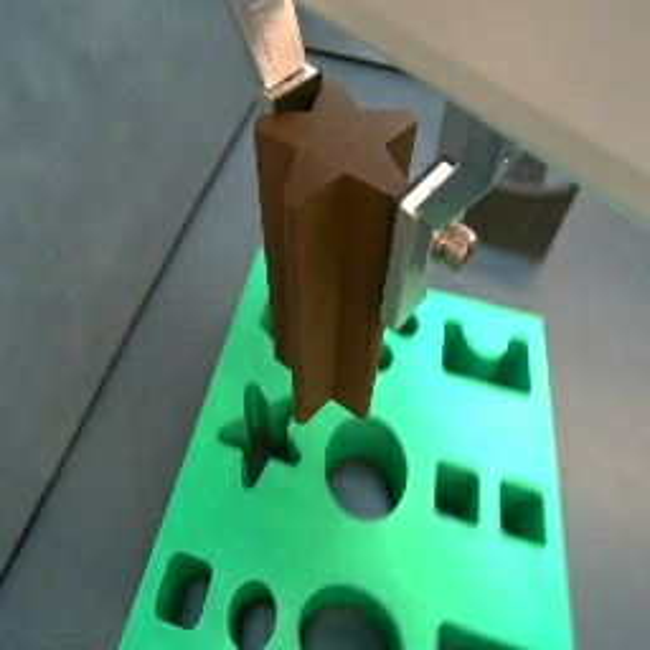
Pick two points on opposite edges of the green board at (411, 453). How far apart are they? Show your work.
Real span ≈ 23.1 cm
Edges: (189, 453), (554, 453)
Apparent span = 554 - 189 = 365 px
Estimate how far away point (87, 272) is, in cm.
32.6
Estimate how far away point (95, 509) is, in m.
0.280
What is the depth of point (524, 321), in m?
0.299
